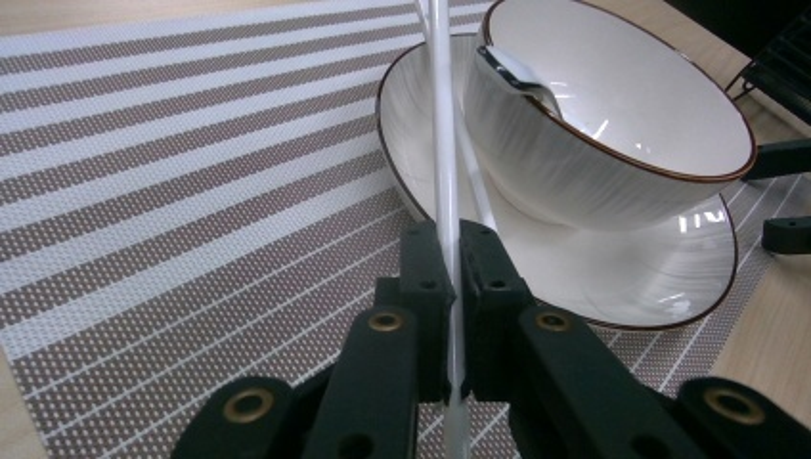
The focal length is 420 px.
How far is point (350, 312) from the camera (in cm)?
15.3
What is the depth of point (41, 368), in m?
0.117
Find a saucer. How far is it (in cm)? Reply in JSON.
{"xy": [639, 280], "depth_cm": 19.1}
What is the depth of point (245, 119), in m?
0.194
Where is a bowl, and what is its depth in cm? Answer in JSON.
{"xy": [607, 167], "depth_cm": 13.0}
